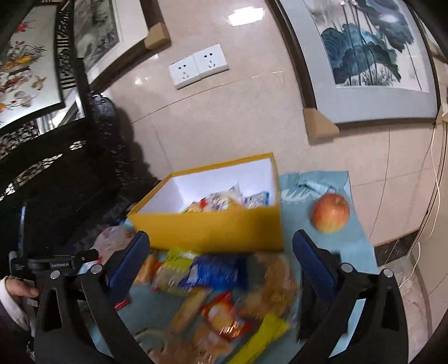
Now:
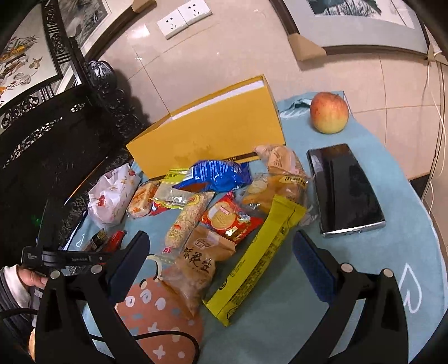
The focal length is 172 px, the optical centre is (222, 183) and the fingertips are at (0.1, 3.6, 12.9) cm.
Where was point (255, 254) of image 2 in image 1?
[243, 358]
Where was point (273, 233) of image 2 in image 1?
[259, 346]
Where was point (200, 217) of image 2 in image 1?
[201, 310]
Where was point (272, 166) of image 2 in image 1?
[267, 280]
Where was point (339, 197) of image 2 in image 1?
[319, 306]
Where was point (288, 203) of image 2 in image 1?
[275, 322]
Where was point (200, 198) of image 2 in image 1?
[201, 294]
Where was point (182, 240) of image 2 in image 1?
[185, 328]
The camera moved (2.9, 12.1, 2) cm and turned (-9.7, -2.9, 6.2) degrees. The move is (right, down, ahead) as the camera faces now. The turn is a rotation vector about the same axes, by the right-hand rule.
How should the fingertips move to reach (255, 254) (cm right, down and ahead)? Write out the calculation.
In image 1: (243, 358)
Lens distortion: too large to triangulate
Estimated depth ≈ 13.9 cm
Right of the camera ≈ 2.9 cm
Down from the camera ≈ 6.3 cm
Offset = (right, down, depth) - fingertips = (2.9, 6.3, 13.9) - (0.1, 3.6, 12.9) = (2.8, 2.7, 1.0) cm
Would the fingertips close on that exact spot? no
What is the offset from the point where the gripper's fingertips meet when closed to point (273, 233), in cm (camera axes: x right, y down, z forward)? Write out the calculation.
In image 1: (259, 346)
Lens distortion: too large to triangulate
Estimated depth ≈ 14.6 cm
Right of the camera ≈ 4.6 cm
Down from the camera ≈ 4.5 cm
Offset = (right, down, depth) - fingertips = (4.6, 4.5, 14.6) - (0.1, 3.6, 12.9) = (4.5, 0.9, 1.7) cm
Would the fingertips close on that exact spot? maybe
